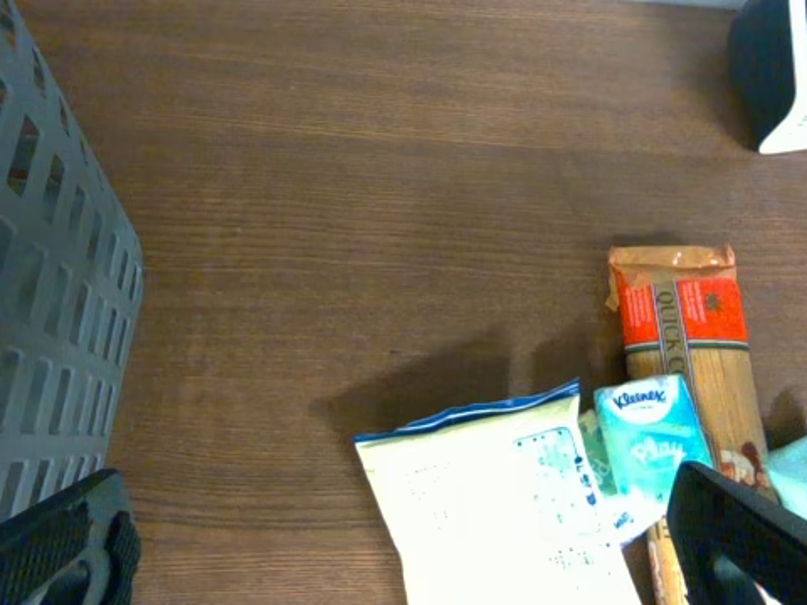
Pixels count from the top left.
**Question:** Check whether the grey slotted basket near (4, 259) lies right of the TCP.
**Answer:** no

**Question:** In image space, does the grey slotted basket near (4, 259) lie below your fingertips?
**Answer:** no

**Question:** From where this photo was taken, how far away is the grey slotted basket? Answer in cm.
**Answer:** 18.8 cm

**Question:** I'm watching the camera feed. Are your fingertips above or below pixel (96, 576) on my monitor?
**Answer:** above

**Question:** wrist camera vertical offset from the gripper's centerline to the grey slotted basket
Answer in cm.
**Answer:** 0.4 cm up

